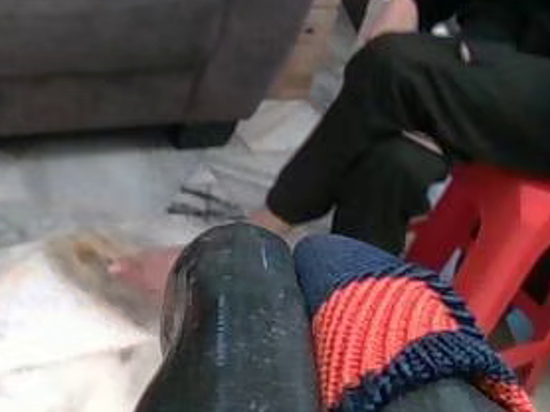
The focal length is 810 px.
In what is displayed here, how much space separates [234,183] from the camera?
1.57 m

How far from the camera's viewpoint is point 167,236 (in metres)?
1.38

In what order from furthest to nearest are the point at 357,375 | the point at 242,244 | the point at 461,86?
the point at 461,86 > the point at 242,244 > the point at 357,375

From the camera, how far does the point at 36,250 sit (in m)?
1.25

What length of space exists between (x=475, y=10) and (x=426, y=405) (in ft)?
3.68

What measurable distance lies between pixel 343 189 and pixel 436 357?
3.156 ft

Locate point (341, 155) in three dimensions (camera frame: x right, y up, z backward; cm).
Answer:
(8.1, 6.1, -100.1)

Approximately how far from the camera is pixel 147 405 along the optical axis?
65 mm

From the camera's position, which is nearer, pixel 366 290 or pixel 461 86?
pixel 366 290

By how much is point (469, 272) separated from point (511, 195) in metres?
0.13

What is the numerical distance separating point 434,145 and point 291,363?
923 mm

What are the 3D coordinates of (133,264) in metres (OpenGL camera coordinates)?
(-0.211, -0.088, -1.184)

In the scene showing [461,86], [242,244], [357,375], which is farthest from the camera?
[461,86]

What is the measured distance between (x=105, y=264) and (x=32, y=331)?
0.631 feet

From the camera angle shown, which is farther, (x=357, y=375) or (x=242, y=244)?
(x=242, y=244)

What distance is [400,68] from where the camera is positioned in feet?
3.04

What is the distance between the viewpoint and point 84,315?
1.18 metres

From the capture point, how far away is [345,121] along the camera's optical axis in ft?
3.22

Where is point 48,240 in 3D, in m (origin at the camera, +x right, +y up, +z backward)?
(-0.365, -0.057, -1.274)

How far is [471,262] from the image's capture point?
1082 mm

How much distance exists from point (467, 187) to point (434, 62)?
210mm

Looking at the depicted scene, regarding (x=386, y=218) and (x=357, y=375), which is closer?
(x=357, y=375)

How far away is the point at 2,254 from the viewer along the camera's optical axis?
121.7cm
